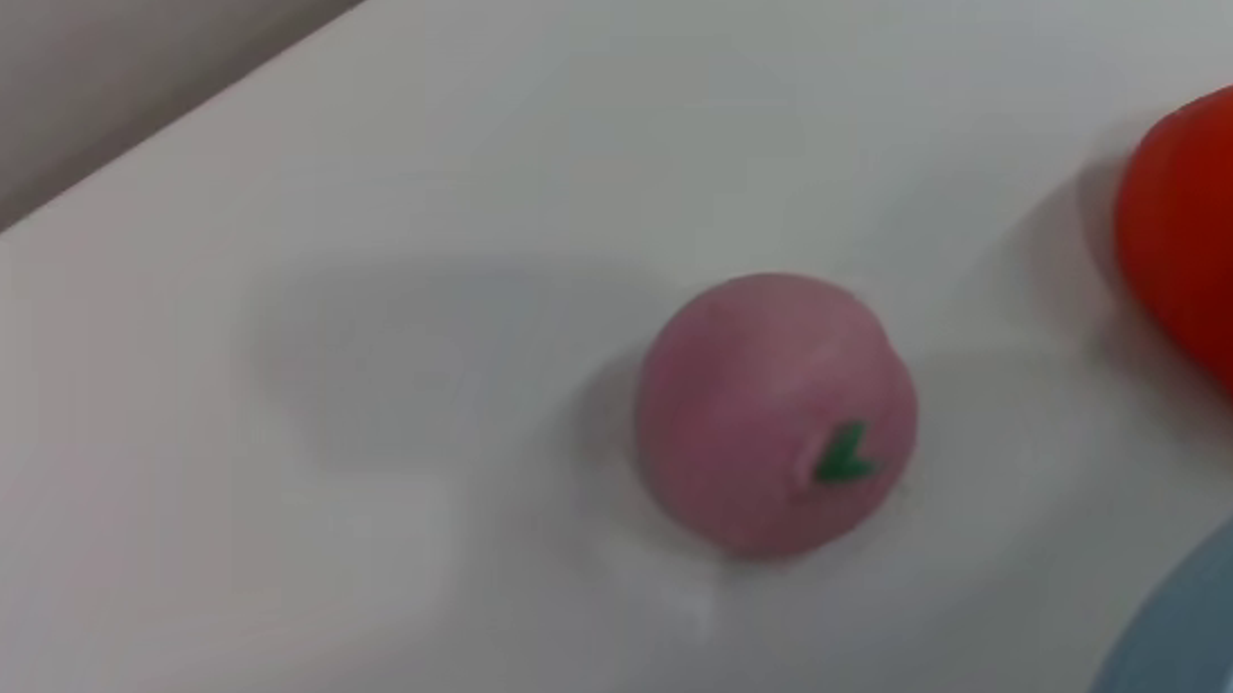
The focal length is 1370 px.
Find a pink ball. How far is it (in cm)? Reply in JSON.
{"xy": [775, 388], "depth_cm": 29.1}
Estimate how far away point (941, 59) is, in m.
0.385
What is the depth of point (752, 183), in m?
0.366
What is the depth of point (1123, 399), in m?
0.346
